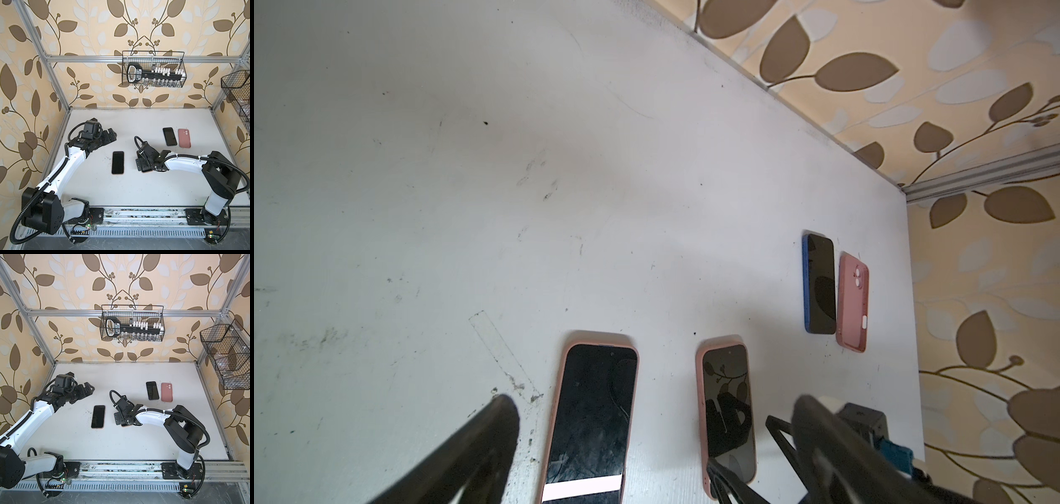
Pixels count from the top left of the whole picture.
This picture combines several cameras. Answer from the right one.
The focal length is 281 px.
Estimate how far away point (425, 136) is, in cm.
22.7
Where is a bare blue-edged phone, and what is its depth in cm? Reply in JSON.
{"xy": [820, 283], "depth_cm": 45.0}
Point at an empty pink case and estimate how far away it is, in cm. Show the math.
Pixel: (853, 300)
Endpoints: (850, 350), (854, 257)
Apparent span = sqrt((854 - 850)^2 + (350 - 257)^2) = 93 px
Real span ≈ 15.5 cm
Depth = focal length * real span / apparent span = 281 * 15.5 / 93 = 46.8 cm
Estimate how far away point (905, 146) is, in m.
0.59
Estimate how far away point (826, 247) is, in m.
0.47
